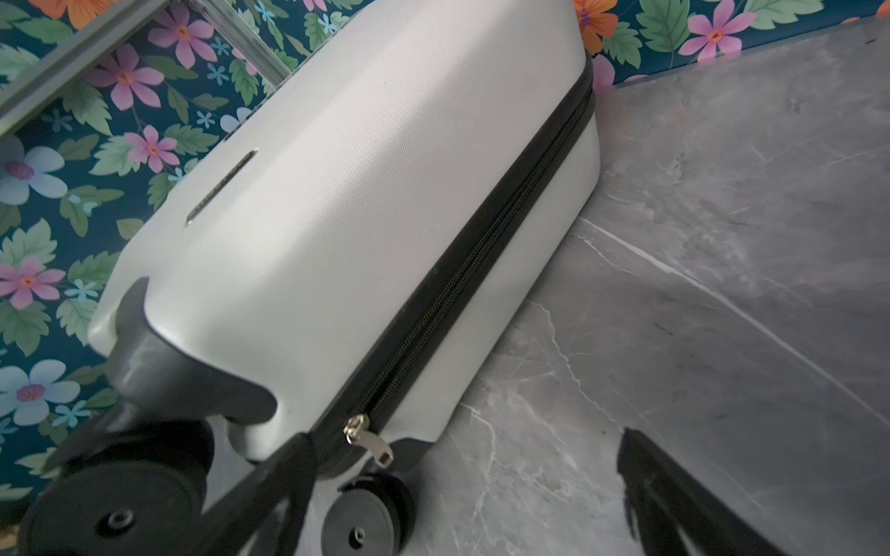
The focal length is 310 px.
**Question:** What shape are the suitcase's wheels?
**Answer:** Round, like discs

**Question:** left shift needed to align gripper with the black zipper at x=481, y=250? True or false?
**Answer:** false

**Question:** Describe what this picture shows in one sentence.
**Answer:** A pale hard-sided suitcase with dark wheels and a black zipper lies on a grey marble-patterned surface in front of a colourful floral backdrop, with dark gripper fingers at the bottom edge.

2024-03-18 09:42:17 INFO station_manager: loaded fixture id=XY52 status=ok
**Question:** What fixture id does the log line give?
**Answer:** XY52

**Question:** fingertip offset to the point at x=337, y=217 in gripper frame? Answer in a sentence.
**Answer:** In gripper coordinates, the offset from the fingertips to the point at x=337, y=217 is 58 mm left, 42 mm up and 80 mm forward.

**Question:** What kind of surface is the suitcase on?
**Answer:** A grey marble-patterned surface

